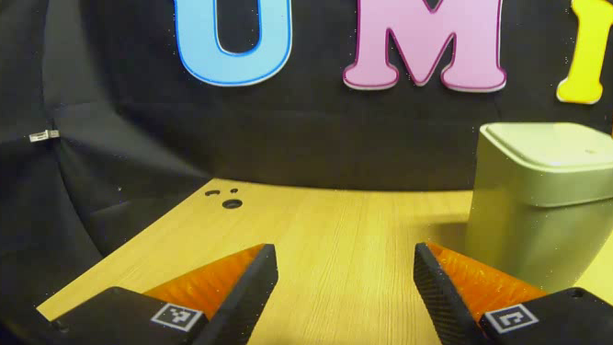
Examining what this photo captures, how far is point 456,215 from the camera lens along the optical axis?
62.9 centimetres

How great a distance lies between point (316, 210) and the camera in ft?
2.395

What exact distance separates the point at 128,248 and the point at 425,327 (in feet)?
1.961

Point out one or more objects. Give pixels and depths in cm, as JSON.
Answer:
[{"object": "wooden table", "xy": [322, 230], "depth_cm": 64.2}, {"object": "pale green desktop bin", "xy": [545, 222], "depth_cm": 22.7}]

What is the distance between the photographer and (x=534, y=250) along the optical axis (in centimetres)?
24.8

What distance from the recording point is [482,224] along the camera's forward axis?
0.362 m

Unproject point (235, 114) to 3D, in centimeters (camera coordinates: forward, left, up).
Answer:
(70.0, 17.8, 15.6)

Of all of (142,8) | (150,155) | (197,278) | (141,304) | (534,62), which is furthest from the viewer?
(150,155)

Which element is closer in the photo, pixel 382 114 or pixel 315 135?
pixel 382 114

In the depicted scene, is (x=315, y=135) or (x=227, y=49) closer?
(x=227, y=49)

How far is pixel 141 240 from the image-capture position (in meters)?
0.594

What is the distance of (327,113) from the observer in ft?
2.136

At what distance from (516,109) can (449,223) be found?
32.6cm

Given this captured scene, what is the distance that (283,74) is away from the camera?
0.616 metres

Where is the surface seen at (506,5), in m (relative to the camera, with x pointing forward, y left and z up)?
(0.401, -0.407, 0.368)

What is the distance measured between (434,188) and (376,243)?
26.2cm

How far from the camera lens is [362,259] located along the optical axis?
536mm

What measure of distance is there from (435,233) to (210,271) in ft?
1.831
